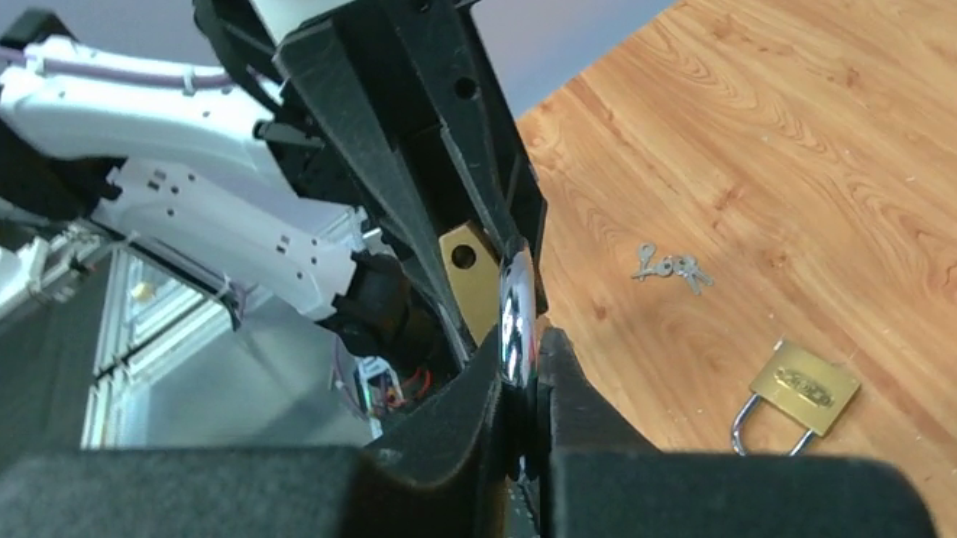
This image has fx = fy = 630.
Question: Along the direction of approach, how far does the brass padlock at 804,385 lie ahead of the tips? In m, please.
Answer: 0.153 meters from the fingertips.

